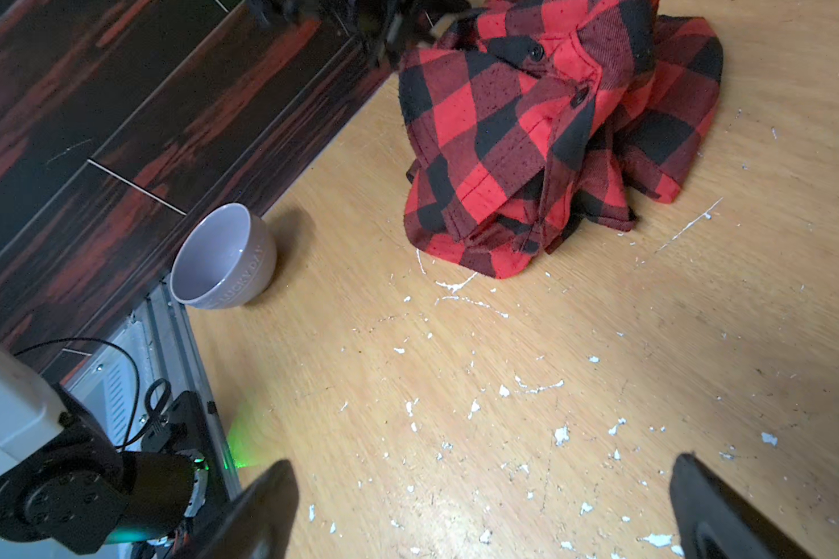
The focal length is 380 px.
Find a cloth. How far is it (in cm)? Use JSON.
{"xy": [557, 100], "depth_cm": 22.8}
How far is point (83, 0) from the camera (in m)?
0.384
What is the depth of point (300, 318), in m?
0.401
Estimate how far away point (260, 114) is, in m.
0.523
